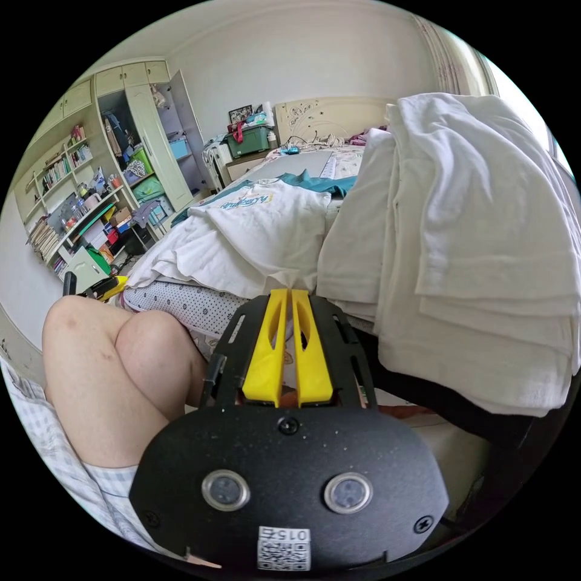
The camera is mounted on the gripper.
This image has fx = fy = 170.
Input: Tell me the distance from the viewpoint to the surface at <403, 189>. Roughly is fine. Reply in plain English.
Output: From where the picture was taken, the surface at <403, 189> is about 0.11 metres away.
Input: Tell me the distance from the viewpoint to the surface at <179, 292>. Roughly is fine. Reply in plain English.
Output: From where the picture was taken, the surface at <179, 292> is about 0.31 metres away.
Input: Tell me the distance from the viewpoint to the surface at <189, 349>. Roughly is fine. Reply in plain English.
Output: From where the picture was taken, the surface at <189, 349> is about 0.33 metres away.
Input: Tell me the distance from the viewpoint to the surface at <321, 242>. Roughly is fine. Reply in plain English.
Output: From where the picture was taken, the surface at <321, 242> is about 0.33 metres away.
